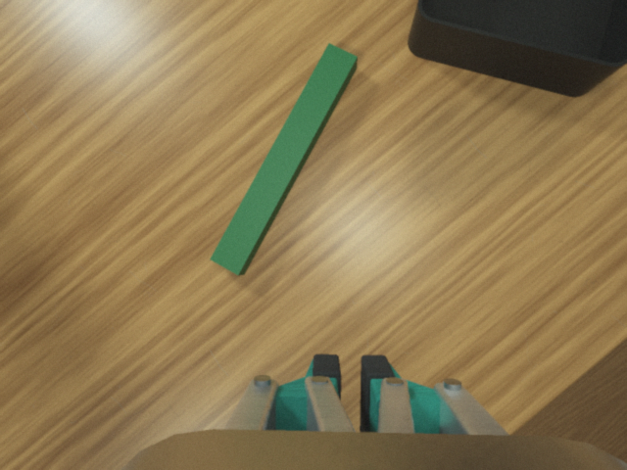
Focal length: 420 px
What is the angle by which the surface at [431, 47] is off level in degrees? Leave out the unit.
90
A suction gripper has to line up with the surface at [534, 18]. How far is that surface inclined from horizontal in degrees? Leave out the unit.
0
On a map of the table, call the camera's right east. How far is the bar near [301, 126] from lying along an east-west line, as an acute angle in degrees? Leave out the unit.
62
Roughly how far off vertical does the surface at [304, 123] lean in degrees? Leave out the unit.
90
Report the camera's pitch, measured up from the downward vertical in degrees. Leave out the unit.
7
